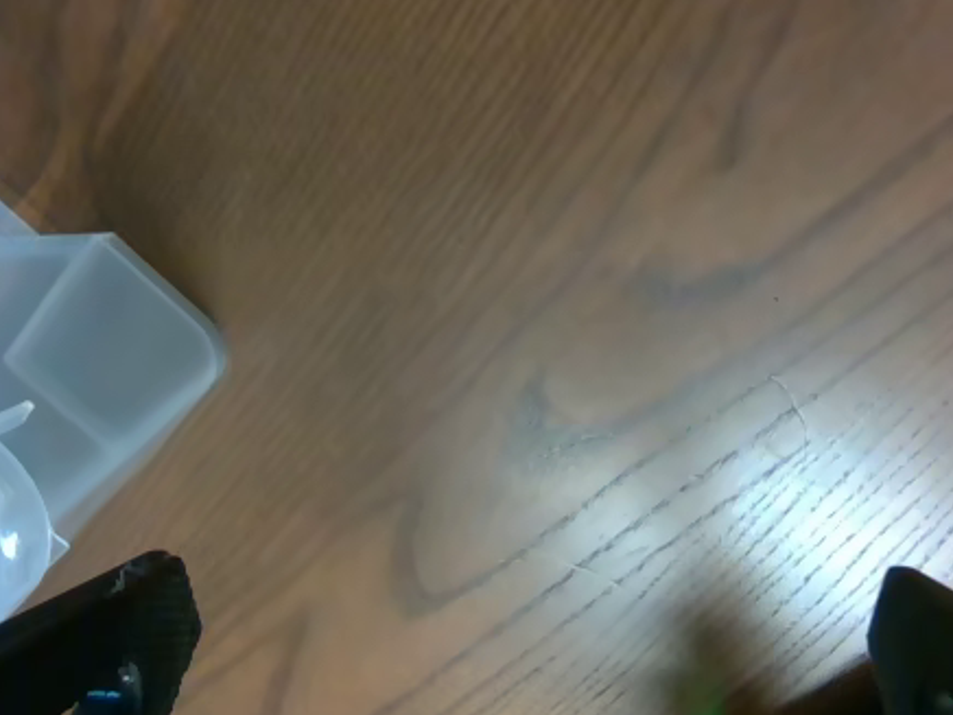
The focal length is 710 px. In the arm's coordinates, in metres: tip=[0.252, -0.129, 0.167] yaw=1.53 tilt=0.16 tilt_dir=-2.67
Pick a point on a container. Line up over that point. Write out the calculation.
Container: pixel (27, 359)
Going straight down, the gripper lands at: (564, 320)
Offset right in the picture ~ -0.221 m
Offset up in the picture ~ -0.023 m
Picture right, in the arm's axes = (cos(yaw), sin(yaw)) = (cos(1.53), sin(1.53)) = (0.041, 0.999)
Picture up, in the arm's axes = (-sin(yaw), cos(yaw)) = (-0.999, 0.041)
Move = offset right * picture right + offset up * picture up = -0.221 * (0.041, 0.999) + (-0.023) * (-0.999, 0.041) = (0.014, -0.222) m
Target = tip + move = (0.252, -0.129) + (0.014, -0.222) = (0.266, -0.351) m
Distance to move = sqrt(0.014**2 + (-0.222)**2) = 0.222 m
Already lined up (within 0.02 m)? 0.222 >= 0.02, so no
